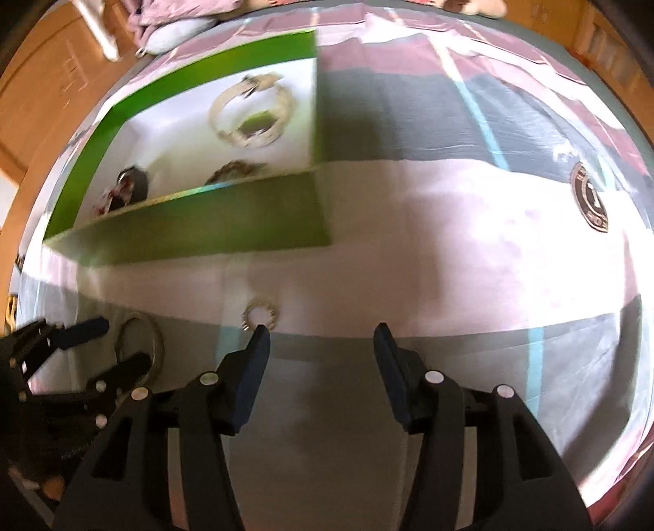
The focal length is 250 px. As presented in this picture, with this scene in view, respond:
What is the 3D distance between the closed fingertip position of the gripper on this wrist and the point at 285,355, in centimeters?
3.0

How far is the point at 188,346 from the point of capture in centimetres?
14.7

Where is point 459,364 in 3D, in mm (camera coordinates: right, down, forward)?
(80, 57, 124)

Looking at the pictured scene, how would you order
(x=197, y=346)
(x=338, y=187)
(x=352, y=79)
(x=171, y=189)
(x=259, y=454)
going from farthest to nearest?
(x=352, y=79), (x=171, y=189), (x=338, y=187), (x=197, y=346), (x=259, y=454)

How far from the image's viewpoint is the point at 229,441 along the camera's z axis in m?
0.12

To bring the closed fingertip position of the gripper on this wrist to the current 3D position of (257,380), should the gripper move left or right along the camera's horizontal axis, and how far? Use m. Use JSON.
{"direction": "left", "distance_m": 0.027}

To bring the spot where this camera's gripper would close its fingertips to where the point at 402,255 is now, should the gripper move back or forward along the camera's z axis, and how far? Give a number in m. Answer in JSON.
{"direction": "forward", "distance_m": 0.021}

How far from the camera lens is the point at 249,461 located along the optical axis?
11.8cm

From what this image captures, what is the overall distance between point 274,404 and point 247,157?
0.19 m

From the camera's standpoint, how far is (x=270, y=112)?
18.9cm

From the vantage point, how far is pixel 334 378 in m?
0.13

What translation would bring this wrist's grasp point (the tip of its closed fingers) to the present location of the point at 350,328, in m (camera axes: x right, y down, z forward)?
(0.014, -0.001, 0.011)

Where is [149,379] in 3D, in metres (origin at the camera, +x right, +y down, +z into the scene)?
(-0.130, 0.085, 0.141)

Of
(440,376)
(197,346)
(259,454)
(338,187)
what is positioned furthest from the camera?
(338,187)

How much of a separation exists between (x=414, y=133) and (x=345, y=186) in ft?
0.28

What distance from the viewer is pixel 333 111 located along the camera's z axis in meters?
0.20

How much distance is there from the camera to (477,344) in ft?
0.41

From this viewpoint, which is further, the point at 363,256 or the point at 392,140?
the point at 392,140

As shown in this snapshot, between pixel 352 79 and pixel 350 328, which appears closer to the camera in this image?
pixel 350 328

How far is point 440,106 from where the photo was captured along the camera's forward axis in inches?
7.65

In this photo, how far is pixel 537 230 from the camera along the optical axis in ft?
0.47

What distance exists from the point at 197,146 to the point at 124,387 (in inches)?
8.85

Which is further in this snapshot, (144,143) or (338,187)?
(144,143)

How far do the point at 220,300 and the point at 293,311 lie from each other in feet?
0.17

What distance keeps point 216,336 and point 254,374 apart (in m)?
0.07

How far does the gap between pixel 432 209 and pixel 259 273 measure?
0.12m

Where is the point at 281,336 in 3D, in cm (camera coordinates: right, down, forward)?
(-2.5, 4.1, 14.3)
